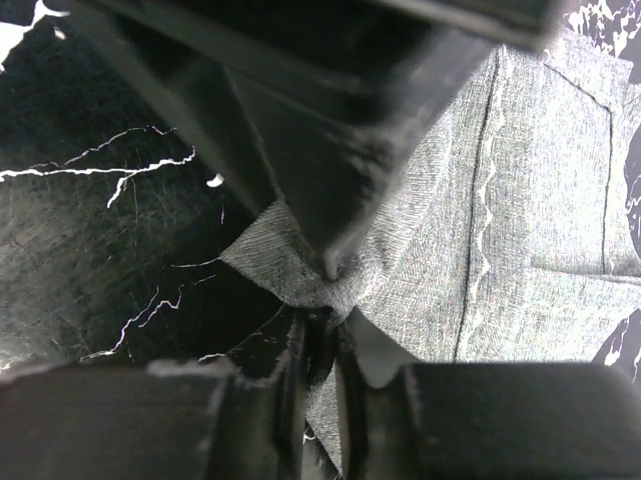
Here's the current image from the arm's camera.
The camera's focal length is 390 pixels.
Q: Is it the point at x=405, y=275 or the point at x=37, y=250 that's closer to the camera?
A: point at x=37, y=250
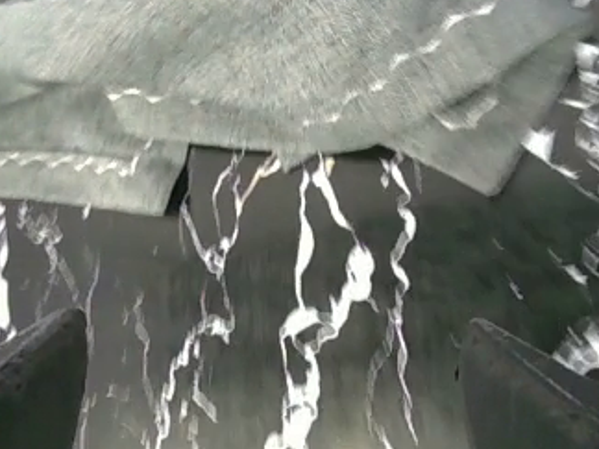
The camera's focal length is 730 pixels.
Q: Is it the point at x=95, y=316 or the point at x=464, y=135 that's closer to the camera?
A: point at x=464, y=135
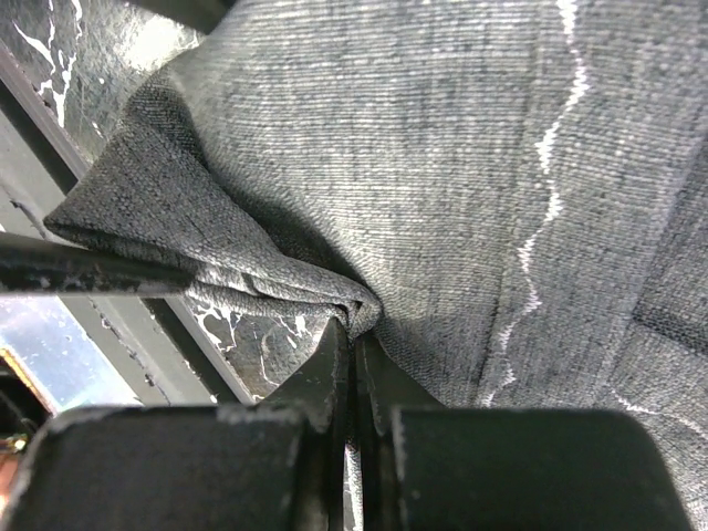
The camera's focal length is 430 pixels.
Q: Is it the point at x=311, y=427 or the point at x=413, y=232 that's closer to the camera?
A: point at x=311, y=427
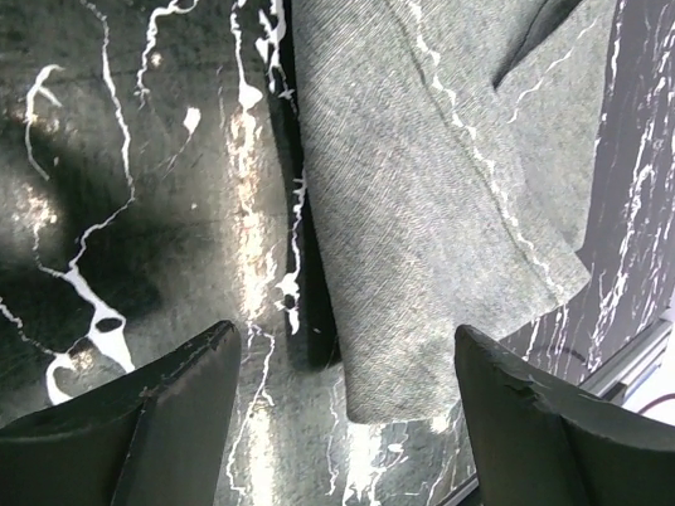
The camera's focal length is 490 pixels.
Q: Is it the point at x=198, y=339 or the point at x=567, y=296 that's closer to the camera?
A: point at x=198, y=339
